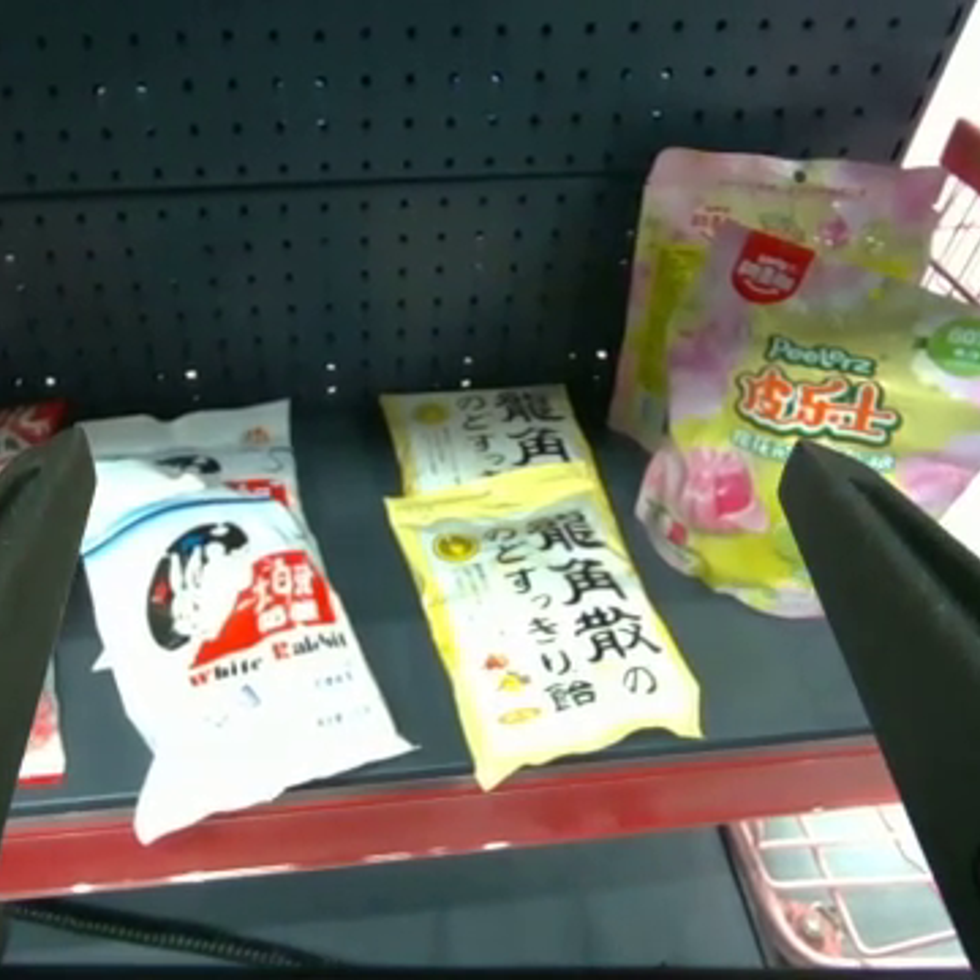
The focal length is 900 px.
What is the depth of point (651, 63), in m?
0.43
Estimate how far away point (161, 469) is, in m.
0.43
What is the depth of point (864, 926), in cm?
65.9
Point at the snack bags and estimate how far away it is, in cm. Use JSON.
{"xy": [543, 589], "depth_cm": 42.9}
